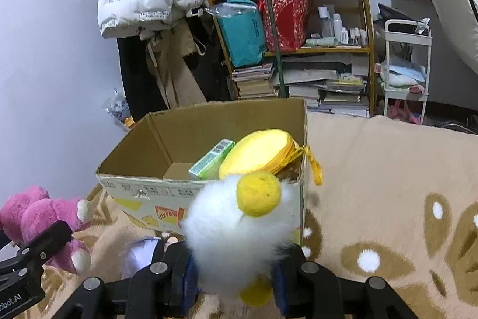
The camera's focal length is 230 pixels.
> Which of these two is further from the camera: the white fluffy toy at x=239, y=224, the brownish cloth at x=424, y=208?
The brownish cloth is farther.
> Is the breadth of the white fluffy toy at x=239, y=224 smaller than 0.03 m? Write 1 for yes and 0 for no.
0
